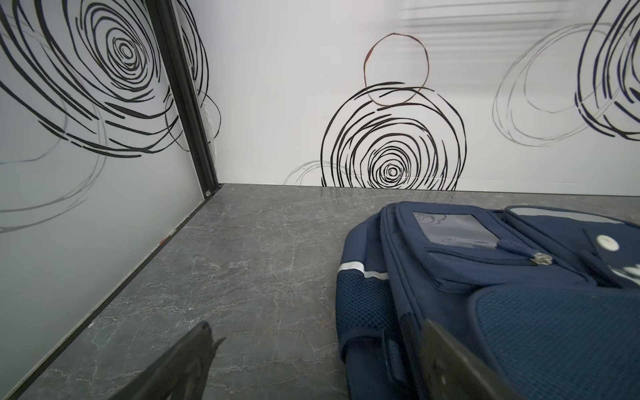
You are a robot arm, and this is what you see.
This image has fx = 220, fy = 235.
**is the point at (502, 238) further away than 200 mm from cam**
yes

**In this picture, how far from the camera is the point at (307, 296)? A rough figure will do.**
264 mm

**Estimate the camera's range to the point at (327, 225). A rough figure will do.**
379 mm

